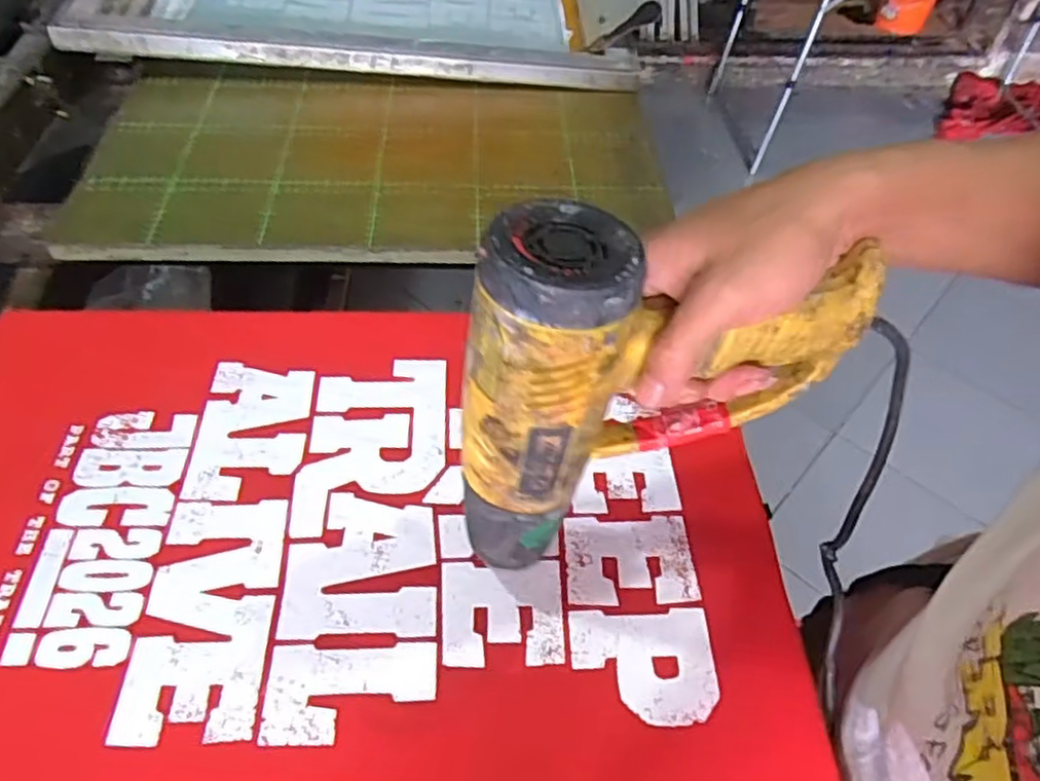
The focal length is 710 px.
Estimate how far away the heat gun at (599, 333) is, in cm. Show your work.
Edge pixels: (468, 320), (872, 320)
True size ≈ 21.1 cm
Size in pixels = 872 - 468 = 404 px
Distance = focal length · true size / size in pixels = 710 · 21.1 / 404 = 37.1 cm
